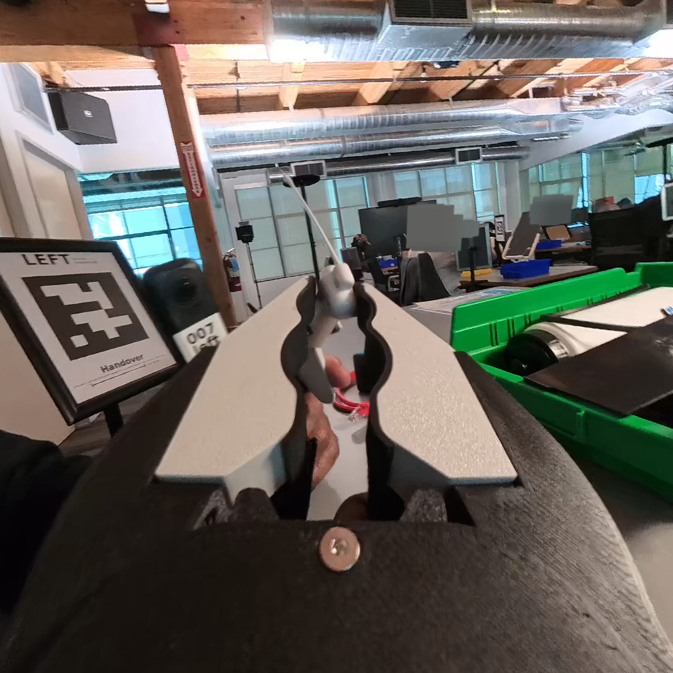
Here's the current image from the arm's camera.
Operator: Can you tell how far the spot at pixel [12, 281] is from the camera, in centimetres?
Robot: 50.9 centimetres
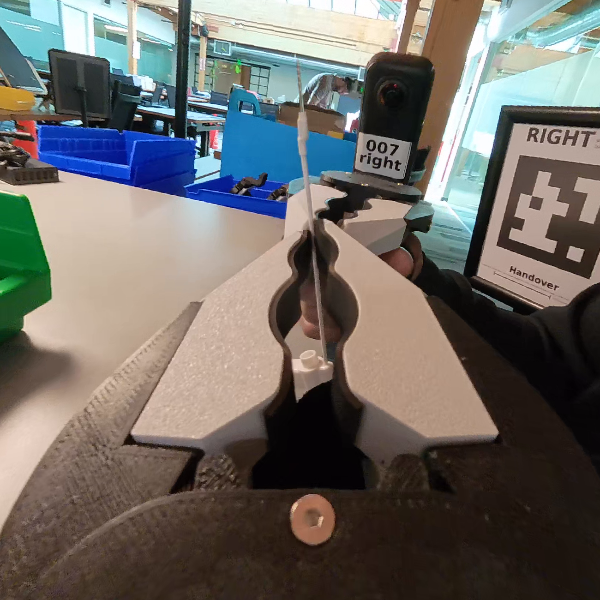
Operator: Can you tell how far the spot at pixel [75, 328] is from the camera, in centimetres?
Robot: 30.6 centimetres
